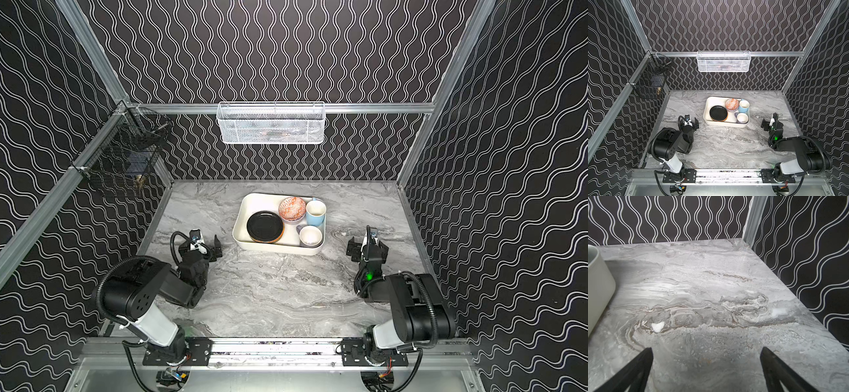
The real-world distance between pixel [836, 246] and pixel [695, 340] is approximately 31.3 cm.
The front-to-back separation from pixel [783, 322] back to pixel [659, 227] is 15.0 cm.
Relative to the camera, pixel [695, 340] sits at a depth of 17.2 cm.
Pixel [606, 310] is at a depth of 18.1 cm.
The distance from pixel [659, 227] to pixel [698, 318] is 35.9 cm.
